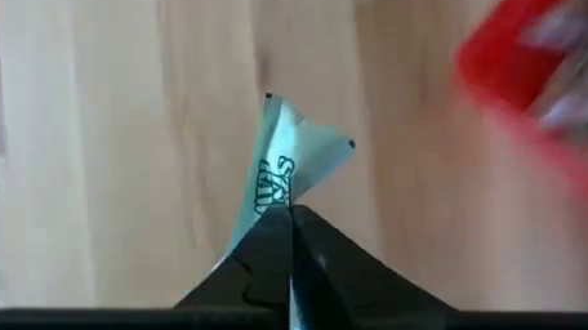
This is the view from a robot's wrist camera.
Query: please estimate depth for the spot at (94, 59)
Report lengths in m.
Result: 0.187 metres
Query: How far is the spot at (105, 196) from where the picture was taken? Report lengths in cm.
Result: 18.7 centimetres
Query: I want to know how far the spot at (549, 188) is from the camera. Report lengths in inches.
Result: 6.4 inches
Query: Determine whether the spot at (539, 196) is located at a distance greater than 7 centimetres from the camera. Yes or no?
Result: yes
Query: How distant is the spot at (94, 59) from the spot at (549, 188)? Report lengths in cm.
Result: 19.8 centimetres
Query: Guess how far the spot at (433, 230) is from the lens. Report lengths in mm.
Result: 167 millimetres
